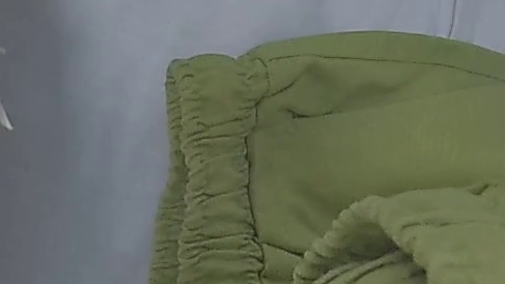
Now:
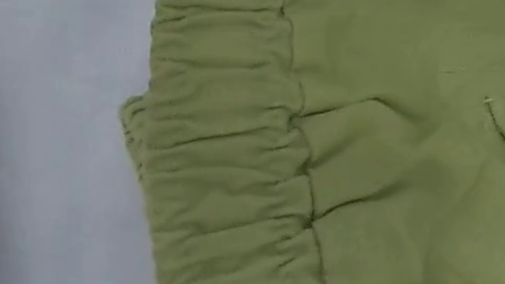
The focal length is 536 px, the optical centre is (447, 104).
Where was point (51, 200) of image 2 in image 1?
[103, 111]
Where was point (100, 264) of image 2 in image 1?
[125, 158]
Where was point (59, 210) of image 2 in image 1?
[107, 118]
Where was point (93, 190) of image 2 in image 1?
[131, 110]
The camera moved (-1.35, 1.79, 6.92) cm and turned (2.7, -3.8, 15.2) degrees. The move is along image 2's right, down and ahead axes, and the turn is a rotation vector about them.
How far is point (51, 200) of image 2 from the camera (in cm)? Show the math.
Same point in image 1: (103, 111)
Lens distortion: too large to triangulate
Depth ≈ 9.9 cm
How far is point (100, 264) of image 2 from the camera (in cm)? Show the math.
Same point in image 1: (125, 158)
Lens distortion: too large to triangulate
Depth ≈ 10.1 cm
